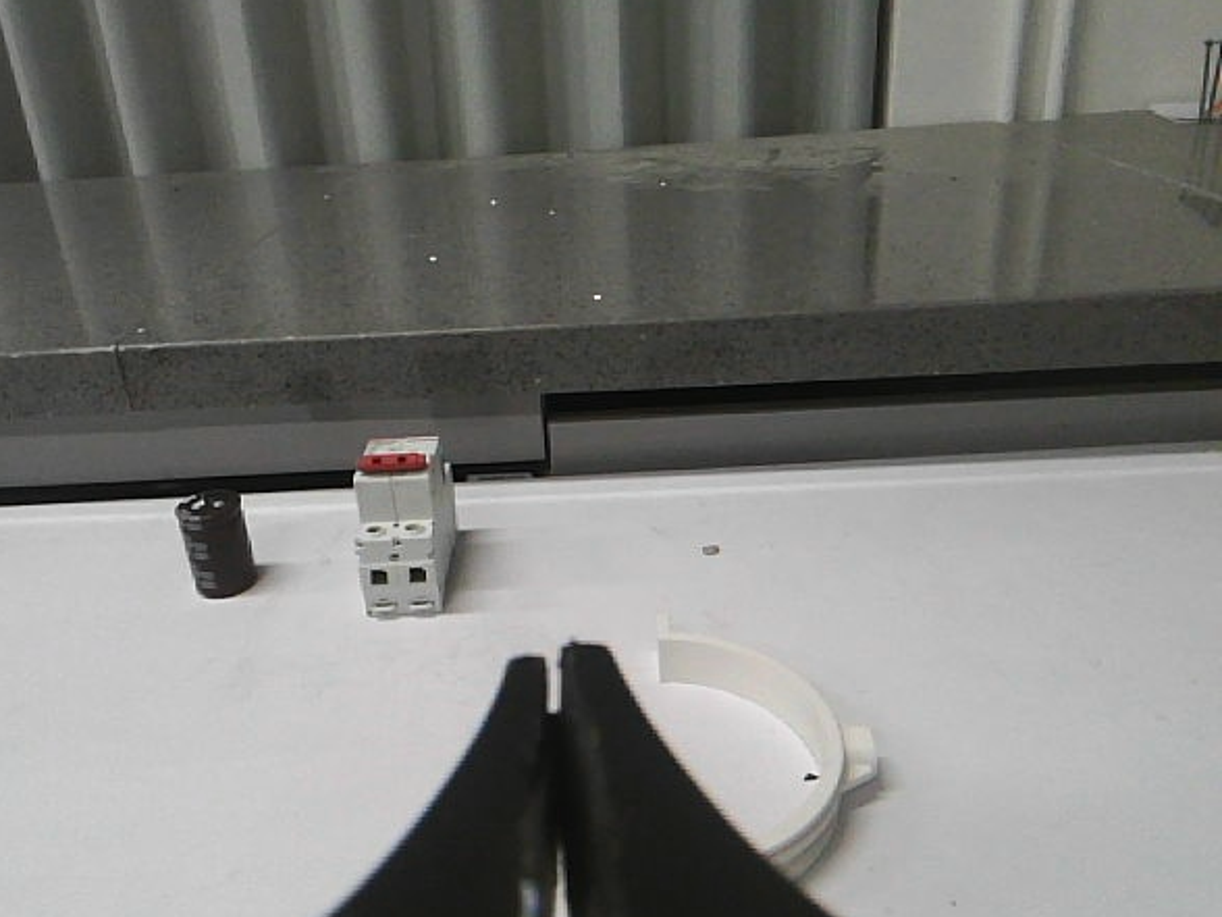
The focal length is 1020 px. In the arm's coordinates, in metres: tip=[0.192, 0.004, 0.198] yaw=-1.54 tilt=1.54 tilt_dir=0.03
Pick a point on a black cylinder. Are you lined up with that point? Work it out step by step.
Black cylinder: pixel (213, 525)
Spot straight below the gripper: below the picture
Gap right in the picture ≈ -0.174 m
Gap up in the picture ≈ 0.345 m
Picture right, in the arm's axes = (cos(yaw), sin(yaw)) = (cos(-1.54), sin(-1.54)) = (0.031, -1.000)
Picture up, in the arm's axes = (-sin(yaw), cos(yaw)) = (1.000, 0.031)
Move = gap right * picture right + gap up * picture up = -0.174 * (0.031, -1.000) + 0.345 * (1.000, 0.031) = (0.340, 0.185) m
New position = tip + move = (0.192, 0.004) + (0.340, 0.185) = (0.532, 0.189) m
Length of the move = sqrt(0.340^2 + 0.185^2) = 0.387 m
Lined up (within 0.02 m)? 0.387 >= 0.02, so no
